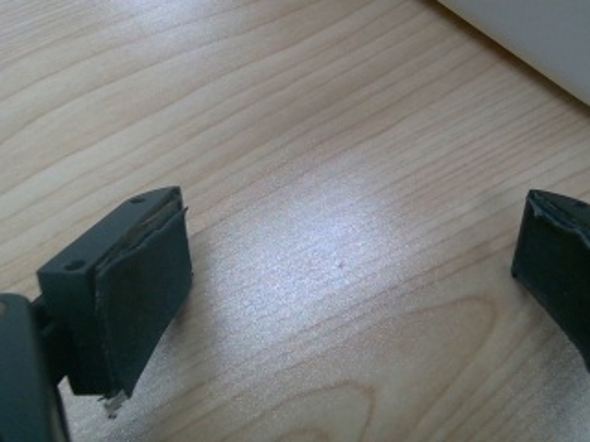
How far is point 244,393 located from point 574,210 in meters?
0.08

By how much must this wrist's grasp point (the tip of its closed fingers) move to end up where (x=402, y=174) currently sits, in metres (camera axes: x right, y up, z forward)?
(0.012, 0.015, 0.001)

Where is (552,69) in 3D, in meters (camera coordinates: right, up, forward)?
(0.078, 0.046, 0.115)

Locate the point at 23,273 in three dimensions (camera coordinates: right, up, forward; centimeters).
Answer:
(-6.7, -1.3, 10.5)

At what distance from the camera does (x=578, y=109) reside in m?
0.12

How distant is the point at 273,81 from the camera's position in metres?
0.13

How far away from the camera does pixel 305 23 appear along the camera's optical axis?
0.14 metres

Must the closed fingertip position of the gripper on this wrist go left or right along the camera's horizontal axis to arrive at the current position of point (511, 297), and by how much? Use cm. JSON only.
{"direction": "right", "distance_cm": 3.5}

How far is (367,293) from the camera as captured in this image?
98mm

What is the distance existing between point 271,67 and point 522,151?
0.268ft

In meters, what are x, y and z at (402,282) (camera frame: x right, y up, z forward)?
(0.027, -0.015, 0.098)

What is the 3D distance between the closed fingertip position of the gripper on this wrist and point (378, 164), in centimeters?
1.9

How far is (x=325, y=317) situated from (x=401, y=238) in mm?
29

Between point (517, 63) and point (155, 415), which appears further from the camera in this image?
point (517, 63)

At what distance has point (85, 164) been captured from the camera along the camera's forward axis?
0.384 ft

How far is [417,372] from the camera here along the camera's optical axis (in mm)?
90

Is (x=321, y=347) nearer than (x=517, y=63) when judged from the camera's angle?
Yes

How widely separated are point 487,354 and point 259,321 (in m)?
0.06

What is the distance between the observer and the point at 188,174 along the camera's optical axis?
0.11 meters

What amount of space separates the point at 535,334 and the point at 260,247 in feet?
0.23

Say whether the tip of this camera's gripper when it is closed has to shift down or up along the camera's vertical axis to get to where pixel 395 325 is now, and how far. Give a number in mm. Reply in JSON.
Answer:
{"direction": "down", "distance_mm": 23}

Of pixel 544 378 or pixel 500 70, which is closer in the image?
pixel 544 378

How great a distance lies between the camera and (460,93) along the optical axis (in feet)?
0.40

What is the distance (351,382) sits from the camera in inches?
3.54

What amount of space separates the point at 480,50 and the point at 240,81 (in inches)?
3.17
